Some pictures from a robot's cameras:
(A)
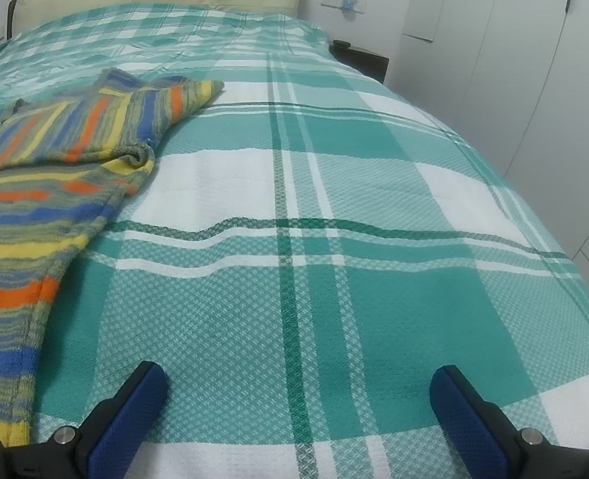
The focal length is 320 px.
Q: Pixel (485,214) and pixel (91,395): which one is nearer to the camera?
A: Pixel (91,395)
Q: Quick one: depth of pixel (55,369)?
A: ~79 mm
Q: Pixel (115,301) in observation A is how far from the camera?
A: ~104 mm
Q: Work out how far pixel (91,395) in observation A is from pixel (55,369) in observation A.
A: ~18 mm
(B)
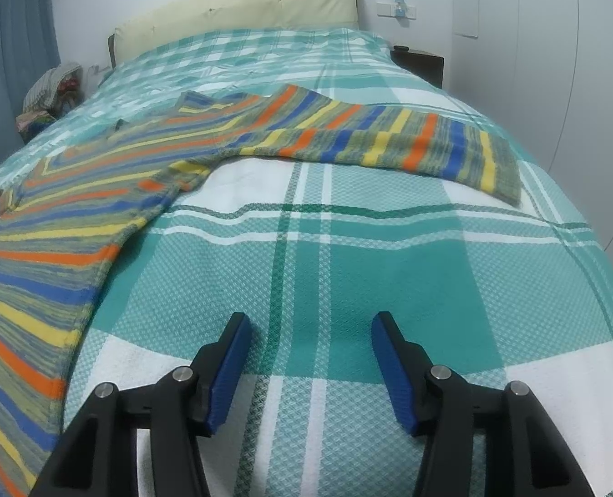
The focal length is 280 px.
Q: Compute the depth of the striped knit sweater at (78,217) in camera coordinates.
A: ~180 mm
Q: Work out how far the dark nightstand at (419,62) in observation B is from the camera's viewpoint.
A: ~1101 mm
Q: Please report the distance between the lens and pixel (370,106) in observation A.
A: ~300 mm
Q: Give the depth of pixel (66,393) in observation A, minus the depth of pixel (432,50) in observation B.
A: -1217 mm
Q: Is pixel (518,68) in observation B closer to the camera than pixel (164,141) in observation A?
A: No
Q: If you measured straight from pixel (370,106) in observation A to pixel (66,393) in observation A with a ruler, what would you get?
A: ~325 mm
